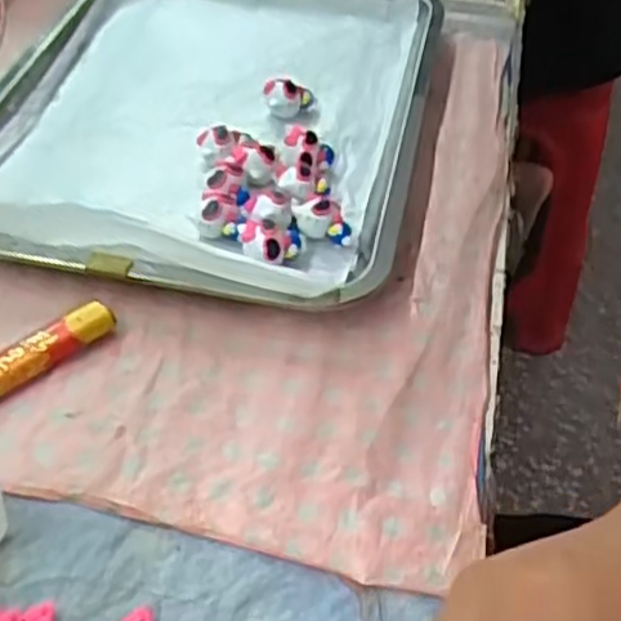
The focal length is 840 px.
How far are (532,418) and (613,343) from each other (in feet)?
0.702

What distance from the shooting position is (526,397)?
4.130ft

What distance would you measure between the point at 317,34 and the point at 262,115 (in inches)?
3.67

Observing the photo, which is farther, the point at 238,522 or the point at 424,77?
the point at 424,77

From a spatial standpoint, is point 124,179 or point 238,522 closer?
point 238,522

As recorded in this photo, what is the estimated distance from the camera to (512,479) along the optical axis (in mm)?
1181

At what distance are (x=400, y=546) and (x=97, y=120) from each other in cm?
33.3

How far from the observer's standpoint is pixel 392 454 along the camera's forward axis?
371 mm

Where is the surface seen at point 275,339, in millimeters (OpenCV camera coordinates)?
(-17, 14, 409)

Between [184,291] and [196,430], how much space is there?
0.255 ft

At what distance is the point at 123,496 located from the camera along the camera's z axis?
34.3cm

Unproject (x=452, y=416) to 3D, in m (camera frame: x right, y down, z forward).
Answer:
(0.067, 0.050, 0.395)

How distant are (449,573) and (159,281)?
0.648 ft

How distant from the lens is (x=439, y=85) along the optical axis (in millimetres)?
611

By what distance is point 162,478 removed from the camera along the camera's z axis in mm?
352

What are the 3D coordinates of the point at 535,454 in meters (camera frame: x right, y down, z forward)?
(0.322, 0.206, 1.202)

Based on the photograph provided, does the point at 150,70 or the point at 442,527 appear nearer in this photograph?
the point at 442,527

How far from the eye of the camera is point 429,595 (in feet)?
1.051

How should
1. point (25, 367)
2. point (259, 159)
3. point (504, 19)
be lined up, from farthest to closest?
point (504, 19)
point (259, 159)
point (25, 367)

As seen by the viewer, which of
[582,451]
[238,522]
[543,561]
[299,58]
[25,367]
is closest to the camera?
[543,561]

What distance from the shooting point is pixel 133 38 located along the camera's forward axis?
1.984 feet

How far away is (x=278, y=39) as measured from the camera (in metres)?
0.584

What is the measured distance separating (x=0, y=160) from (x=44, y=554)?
9.99 inches
